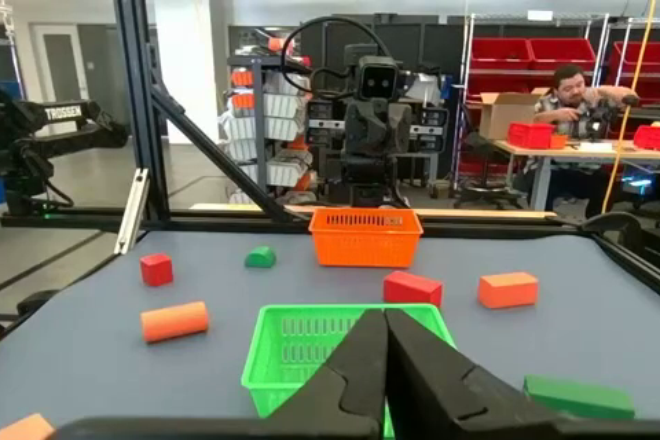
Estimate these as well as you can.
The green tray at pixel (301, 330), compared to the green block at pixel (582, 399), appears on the left side in the image.
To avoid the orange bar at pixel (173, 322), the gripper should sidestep right.
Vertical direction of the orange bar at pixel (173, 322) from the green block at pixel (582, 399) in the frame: up
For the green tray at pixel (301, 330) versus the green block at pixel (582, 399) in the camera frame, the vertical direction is up.
